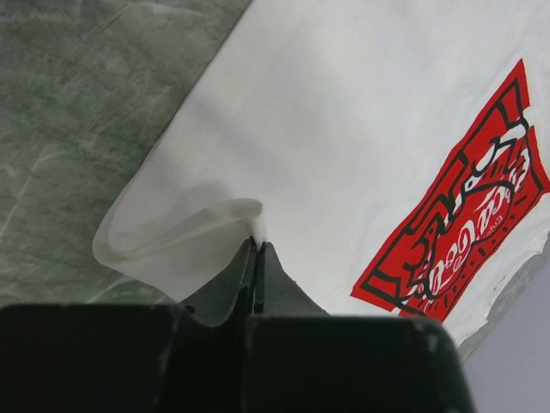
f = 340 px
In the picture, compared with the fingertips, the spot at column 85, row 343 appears lower.
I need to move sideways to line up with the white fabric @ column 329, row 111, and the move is 39 mm right.
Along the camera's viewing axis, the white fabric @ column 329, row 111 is 204 mm out.
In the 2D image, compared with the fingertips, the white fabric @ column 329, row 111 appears higher.
